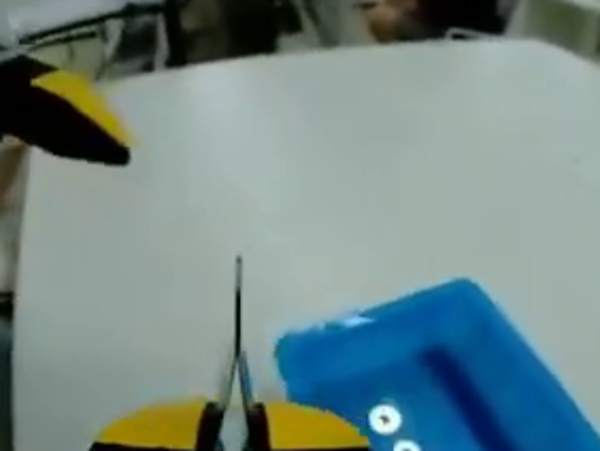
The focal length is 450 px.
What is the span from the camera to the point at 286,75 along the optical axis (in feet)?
2.156

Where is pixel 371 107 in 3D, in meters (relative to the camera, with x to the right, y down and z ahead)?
(0.095, -0.151, 0.569)

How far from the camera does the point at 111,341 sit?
26.4 cm

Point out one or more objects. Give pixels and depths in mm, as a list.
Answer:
- blue container [479, 432]: 221 mm
- white table [392, 169]: 446 mm

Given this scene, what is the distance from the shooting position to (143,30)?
187.0 centimetres

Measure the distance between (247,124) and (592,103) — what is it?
1.982ft

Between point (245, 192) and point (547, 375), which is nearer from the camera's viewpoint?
point (547, 375)

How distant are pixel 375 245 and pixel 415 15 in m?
1.701

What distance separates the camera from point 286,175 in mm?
431

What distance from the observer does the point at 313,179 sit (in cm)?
42.7

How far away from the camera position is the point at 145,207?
1.248 feet

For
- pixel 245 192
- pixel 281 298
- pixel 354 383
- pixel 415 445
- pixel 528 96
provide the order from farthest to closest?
pixel 528 96, pixel 245 192, pixel 281 298, pixel 354 383, pixel 415 445

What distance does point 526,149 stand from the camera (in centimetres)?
49.5

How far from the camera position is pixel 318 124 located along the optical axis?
1.716 feet

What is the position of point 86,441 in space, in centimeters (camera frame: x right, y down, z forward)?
(-11.1, 12.2, 20.7)

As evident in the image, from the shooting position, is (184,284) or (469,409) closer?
(469,409)

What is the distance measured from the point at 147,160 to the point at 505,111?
0.485 m

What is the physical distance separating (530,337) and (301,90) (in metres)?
0.452
